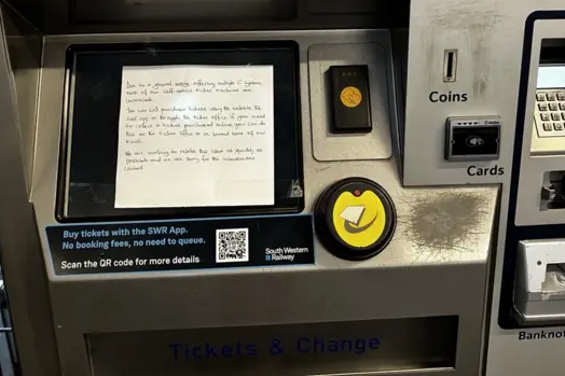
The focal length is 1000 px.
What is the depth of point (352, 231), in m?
1.242
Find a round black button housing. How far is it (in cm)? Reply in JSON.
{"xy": [355, 219], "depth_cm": 124.0}
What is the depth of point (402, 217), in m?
1.268
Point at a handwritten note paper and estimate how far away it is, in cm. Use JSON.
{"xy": [195, 137], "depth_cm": 125.8}
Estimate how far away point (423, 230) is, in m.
1.266
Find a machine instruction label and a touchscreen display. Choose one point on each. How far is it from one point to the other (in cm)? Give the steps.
Machine instruction label: pixel (181, 245), depth ~ 124.1 cm
Touchscreen display: pixel (181, 130), depth ~ 125.8 cm
Offset across the image ~ 14.2 cm
Depth offset = 125.8 - 124.1 = 1.7 cm
Distance = sqrt(offset across the image**2 + depth offset**2) = sqrt(14.2**2 + 1.7**2) = 14.3 cm
